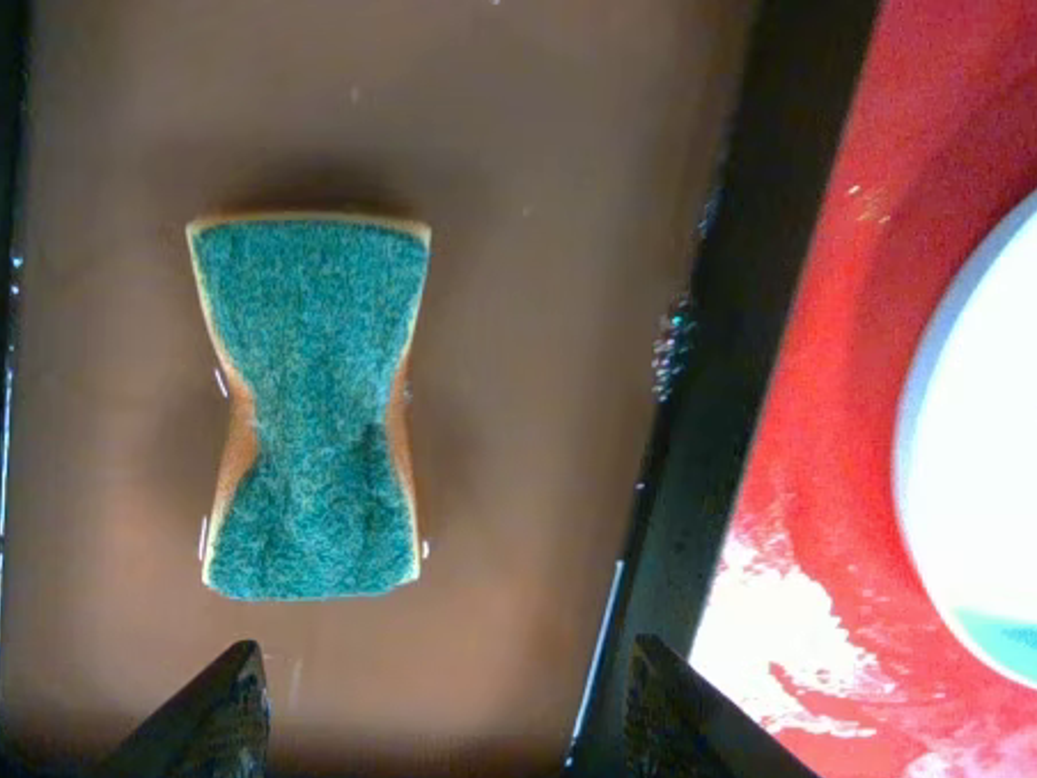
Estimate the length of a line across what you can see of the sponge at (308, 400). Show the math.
True size ≈ 9.0 cm
Edges: (308, 212), (308, 600)
Size in the image = 600 - 212 = 388 px
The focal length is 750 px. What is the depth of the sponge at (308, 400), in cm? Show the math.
Distance = focal length × true size / size in the image = 750 × 9.0 / 388 = 17.4 cm
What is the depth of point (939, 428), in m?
0.227
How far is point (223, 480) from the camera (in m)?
0.184
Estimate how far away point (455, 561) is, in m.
0.213
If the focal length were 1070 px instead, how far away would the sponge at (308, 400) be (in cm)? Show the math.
Distance = focal length × true size / size in the image = 1070 × 9.0 / 388 = 24.8 cm
